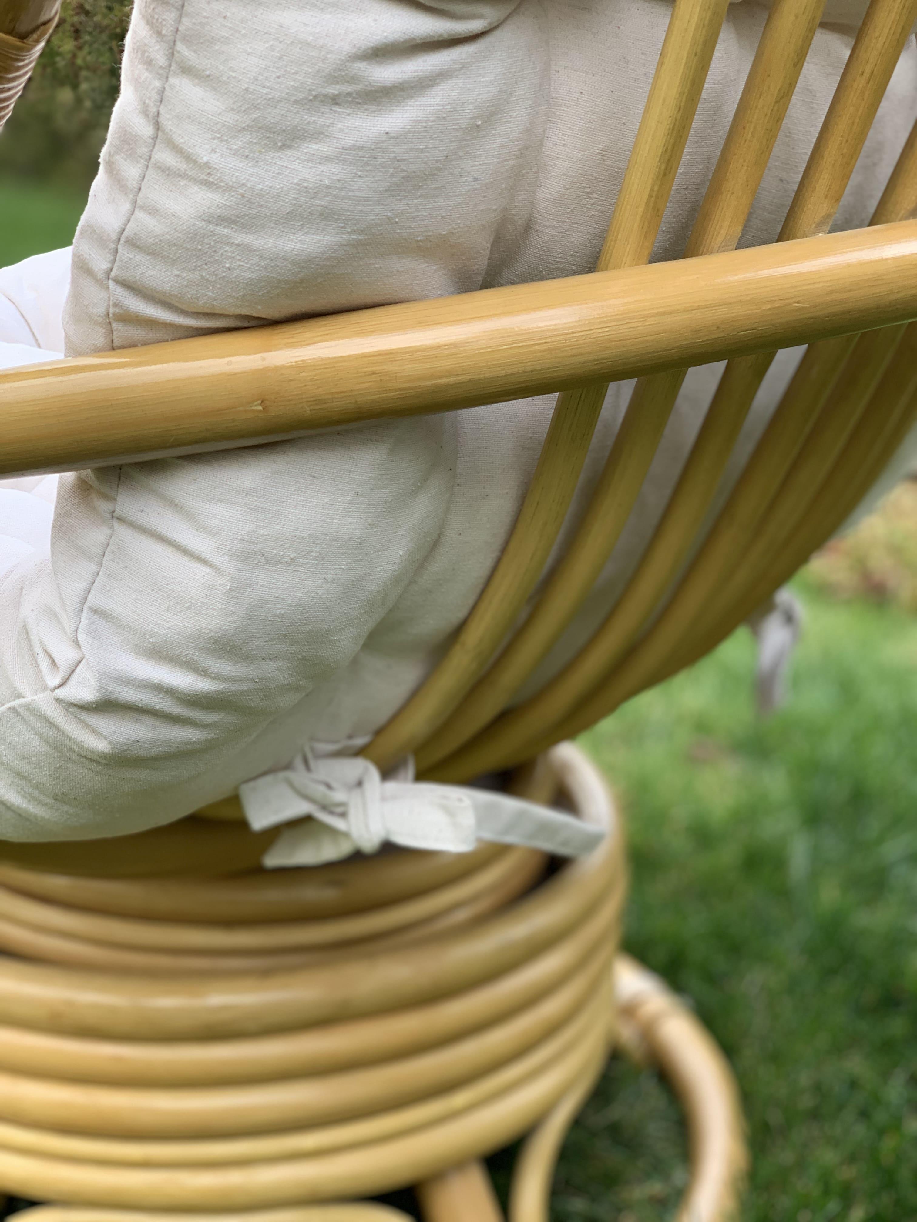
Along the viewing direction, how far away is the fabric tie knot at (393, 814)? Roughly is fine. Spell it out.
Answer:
thirty-seven inches
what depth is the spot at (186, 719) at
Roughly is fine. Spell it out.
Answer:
thirty-three inches
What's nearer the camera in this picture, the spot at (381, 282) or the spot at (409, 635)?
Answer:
the spot at (381, 282)
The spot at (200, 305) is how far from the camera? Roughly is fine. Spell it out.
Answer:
thirty-one inches
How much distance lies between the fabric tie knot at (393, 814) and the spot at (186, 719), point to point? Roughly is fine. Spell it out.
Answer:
six inches
